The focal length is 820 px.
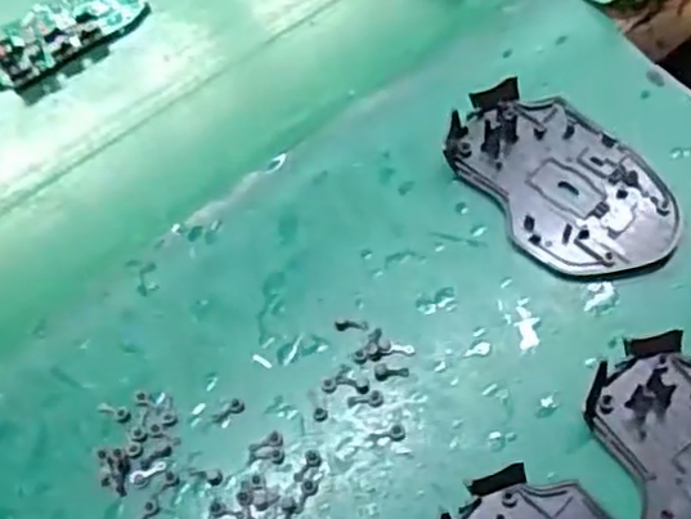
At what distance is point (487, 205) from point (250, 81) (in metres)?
0.148

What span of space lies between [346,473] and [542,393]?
0.292ft

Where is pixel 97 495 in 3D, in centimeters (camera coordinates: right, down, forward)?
(-10.4, 9.9, 33.9)

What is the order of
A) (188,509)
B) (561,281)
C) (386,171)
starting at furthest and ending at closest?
(386,171) → (561,281) → (188,509)

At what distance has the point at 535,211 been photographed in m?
0.382

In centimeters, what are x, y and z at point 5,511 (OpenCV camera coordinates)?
(-14.2, 10.6, 34.1)

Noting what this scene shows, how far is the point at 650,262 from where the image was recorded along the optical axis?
1.184ft

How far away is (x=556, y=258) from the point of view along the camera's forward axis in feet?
1.208

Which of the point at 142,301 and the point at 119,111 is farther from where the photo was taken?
the point at 119,111

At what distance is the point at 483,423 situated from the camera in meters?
0.335

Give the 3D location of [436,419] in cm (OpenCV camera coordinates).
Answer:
(3.9, 6.8, 33.8)

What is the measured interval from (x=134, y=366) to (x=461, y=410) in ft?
0.480

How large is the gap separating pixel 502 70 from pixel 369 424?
0.203m

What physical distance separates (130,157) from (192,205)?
0.052 metres

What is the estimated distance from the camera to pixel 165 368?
36.5 centimetres

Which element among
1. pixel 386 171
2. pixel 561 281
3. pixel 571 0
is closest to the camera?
pixel 561 281

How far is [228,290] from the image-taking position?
38.2cm

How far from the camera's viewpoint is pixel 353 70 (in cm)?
45.1

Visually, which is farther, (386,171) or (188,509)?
(386,171)

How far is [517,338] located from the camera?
35.3 centimetres

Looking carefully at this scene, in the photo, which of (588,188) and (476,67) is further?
(476,67)

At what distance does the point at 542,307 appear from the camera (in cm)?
35.8

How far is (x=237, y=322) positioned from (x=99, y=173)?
0.122 m
